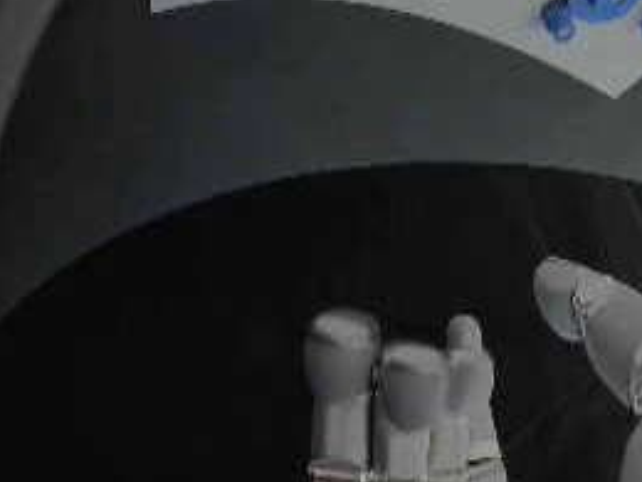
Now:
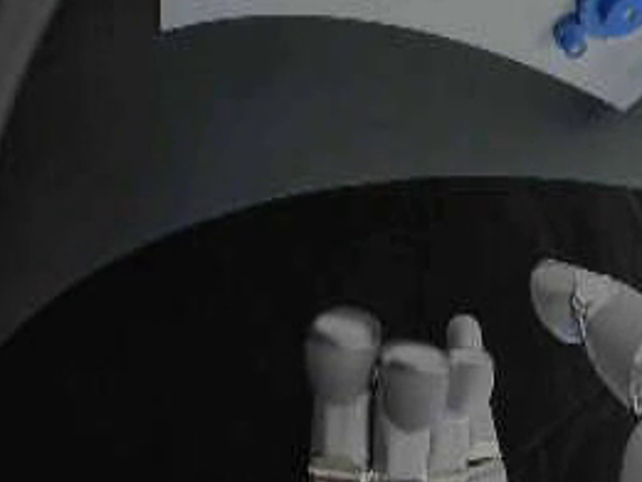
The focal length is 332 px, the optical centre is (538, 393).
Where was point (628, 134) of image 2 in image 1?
[619, 122]
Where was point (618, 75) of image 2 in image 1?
[608, 61]
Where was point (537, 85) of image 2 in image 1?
[526, 70]
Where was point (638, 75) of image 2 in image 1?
[629, 62]
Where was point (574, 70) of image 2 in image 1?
[563, 55]
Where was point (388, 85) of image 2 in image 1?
[378, 67]
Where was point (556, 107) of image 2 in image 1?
[547, 93]
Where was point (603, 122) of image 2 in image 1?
[594, 109]
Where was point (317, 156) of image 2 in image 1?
[308, 139]
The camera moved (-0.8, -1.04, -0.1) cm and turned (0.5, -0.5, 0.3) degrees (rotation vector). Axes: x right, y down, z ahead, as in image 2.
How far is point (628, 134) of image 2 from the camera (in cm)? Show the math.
Same point in image 1: (619, 122)
Lens distortion: too large to triangulate
Depth by eye ~ 40.0 cm
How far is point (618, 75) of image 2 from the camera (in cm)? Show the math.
Same point in image 1: (608, 61)
Lens distortion: too large to triangulate
Depth by eye ~ 25.5 cm
